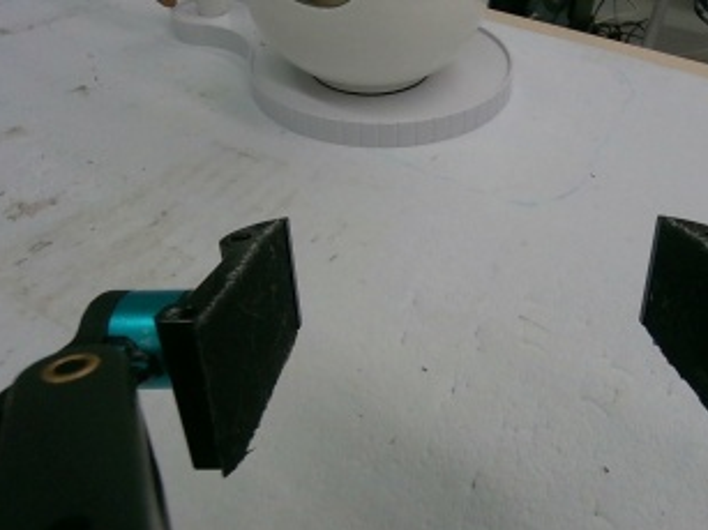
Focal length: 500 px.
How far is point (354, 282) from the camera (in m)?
0.208
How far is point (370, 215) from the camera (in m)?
0.236
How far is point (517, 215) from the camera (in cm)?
24.0
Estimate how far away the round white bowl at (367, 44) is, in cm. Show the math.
Real span ≈ 10.0 cm
Edge pixels: (273, 47), (460, 47)
Apparent span = 460 - 273 = 187 px
Distance from the camera = focal length × real span / apparent span = 500 × 10.0 / 187 = 26.7 cm
